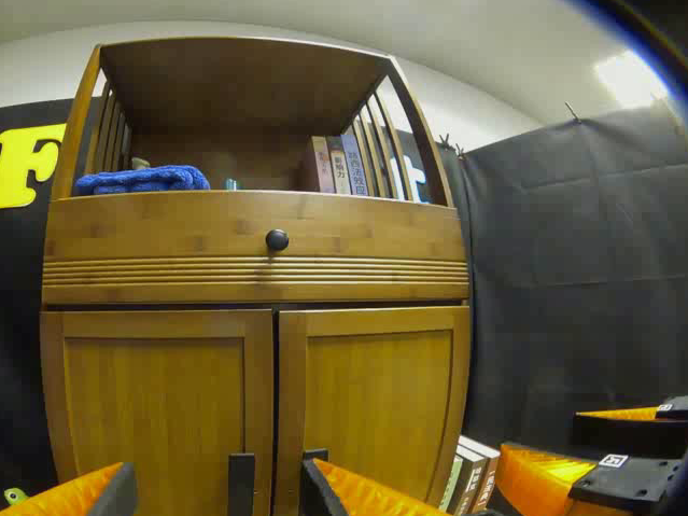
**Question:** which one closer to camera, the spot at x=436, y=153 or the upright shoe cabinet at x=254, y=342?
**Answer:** upright shoe cabinet at x=254, y=342

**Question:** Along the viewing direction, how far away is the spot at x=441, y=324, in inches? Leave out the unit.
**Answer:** 18.4

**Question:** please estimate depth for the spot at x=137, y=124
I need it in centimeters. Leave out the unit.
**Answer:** 74.0

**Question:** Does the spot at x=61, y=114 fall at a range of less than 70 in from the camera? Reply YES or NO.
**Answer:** YES

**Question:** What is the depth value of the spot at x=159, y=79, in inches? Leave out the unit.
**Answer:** 23.4

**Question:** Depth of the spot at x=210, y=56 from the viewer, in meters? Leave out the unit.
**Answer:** 0.567

